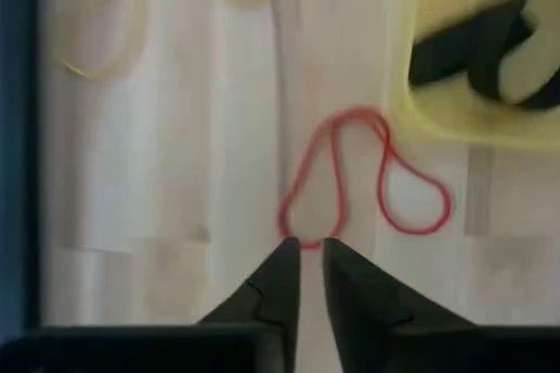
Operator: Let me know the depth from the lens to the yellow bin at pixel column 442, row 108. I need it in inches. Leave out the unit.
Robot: 6.7
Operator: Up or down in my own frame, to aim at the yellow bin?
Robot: up
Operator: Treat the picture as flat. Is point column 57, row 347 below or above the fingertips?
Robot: below
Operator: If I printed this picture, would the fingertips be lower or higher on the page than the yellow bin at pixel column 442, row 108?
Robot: lower
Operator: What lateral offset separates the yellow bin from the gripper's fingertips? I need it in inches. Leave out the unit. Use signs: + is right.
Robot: +2.7
